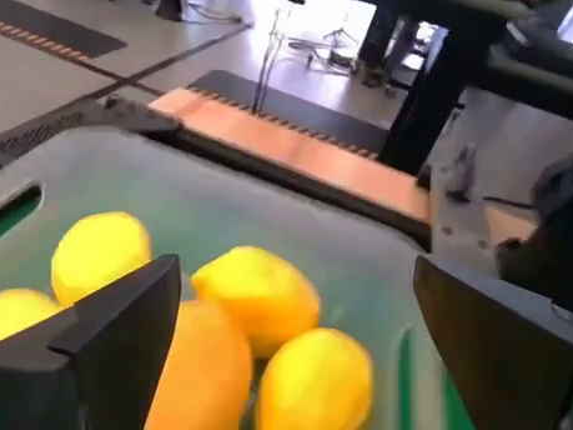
The forward distance from the fingertips along the tool axis to the yellow plastic lemon near 104,244 is 3.1 inches.
With respect to the gripper tips, the lateral displacement of the yellow plastic lemon near 104,244 is 3.4 inches left.
